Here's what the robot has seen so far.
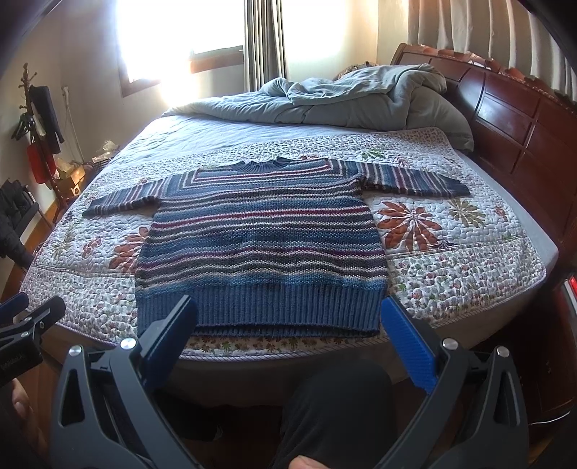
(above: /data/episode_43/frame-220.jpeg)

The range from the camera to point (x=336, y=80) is 970 millimetres.
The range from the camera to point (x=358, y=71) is 954 millimetres.
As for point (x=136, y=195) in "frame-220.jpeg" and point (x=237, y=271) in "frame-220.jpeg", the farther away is point (x=136, y=195) in "frame-220.jpeg".
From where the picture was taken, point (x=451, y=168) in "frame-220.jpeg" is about 644 millimetres away.
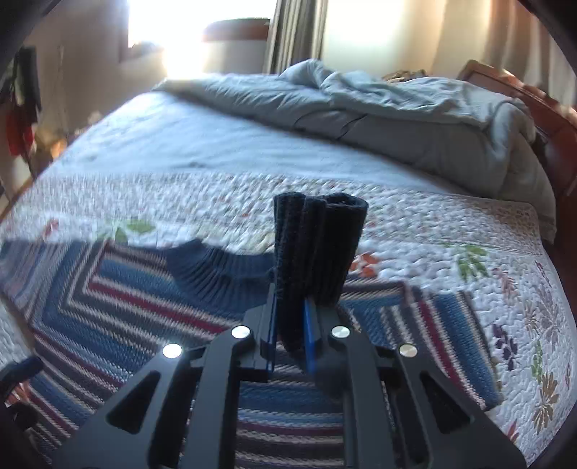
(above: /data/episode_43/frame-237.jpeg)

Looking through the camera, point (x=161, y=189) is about 385 millimetres away.
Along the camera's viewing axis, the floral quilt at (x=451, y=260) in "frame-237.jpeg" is 296 millimetres out.
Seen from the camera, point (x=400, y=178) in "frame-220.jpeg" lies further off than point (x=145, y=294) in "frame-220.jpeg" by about 231 millimetres.
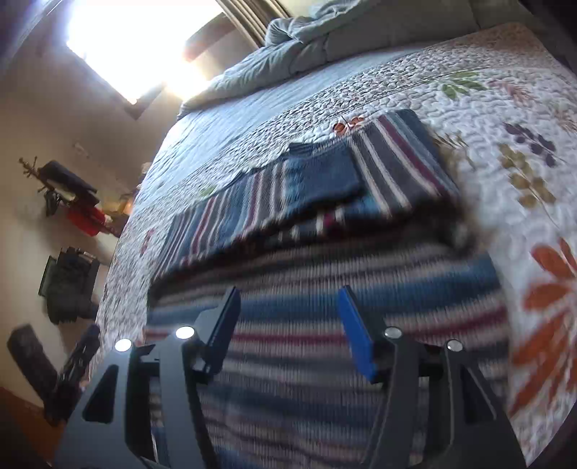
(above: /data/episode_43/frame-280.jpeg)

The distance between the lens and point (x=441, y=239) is 152 millimetres.
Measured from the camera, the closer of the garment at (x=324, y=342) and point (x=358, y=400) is point (x=358, y=400).
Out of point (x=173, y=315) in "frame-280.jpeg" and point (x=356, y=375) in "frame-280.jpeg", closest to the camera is point (x=356, y=375) in "frame-280.jpeg".
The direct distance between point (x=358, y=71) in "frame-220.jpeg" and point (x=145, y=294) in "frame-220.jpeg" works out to 1376 millimetres.
